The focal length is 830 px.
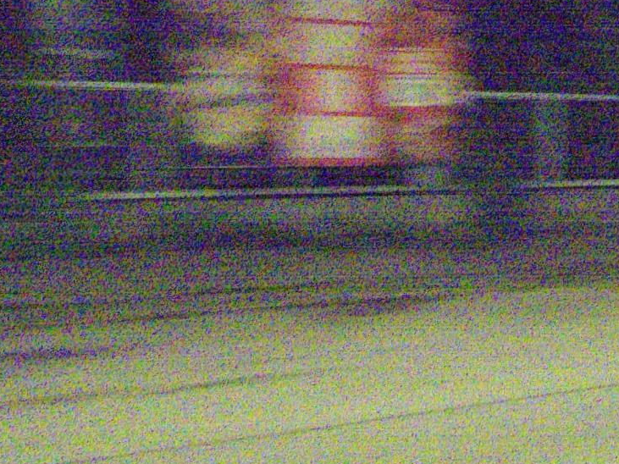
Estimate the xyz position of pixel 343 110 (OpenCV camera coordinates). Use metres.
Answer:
(0.44, -1.46, 10.49)

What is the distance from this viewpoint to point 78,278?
26.3 feet

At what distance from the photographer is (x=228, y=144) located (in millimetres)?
10220

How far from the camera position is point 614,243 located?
9729mm

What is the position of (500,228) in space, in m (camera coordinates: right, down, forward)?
(2.44, -0.03, 10.48)

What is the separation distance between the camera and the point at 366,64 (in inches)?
412

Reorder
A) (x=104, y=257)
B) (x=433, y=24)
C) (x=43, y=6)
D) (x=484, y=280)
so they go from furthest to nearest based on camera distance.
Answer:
(x=43, y=6) > (x=433, y=24) > (x=104, y=257) > (x=484, y=280)

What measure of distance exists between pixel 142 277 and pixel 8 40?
911cm

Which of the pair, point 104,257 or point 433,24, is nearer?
point 104,257

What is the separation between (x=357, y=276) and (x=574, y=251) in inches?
110

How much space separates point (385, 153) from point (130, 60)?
7.12 m

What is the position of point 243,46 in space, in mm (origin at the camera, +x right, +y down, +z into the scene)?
(-766, -2121, 10109)

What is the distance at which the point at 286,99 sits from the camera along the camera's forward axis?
406 inches

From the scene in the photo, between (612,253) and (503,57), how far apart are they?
9484 millimetres

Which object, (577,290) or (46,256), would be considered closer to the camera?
(577,290)

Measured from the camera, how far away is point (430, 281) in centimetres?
833

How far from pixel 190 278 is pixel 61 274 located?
3.89 ft

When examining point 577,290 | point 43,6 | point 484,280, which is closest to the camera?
point 577,290

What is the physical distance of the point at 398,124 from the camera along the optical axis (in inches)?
420

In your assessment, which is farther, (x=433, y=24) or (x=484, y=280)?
(x=433, y=24)

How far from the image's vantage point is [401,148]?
35.1 ft

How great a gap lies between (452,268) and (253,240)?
2583 mm

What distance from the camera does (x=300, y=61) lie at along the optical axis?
10.3 meters
